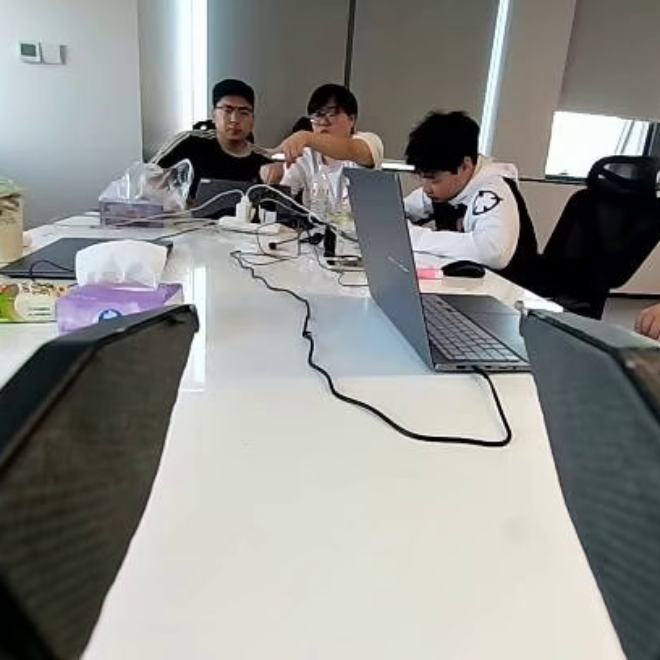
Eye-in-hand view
Which edge of the image, right or left, should be trimmed inward to remove the white tissue @ 123,262 while keeping the laptop @ 458,332?
(a) left
(b) right
a

Which side of the laptop @ 458,332, right or left from the camera's view, can a gripper come in from sideways with no risk of bumping the white tissue @ 123,262?
(a) left
(b) right
b

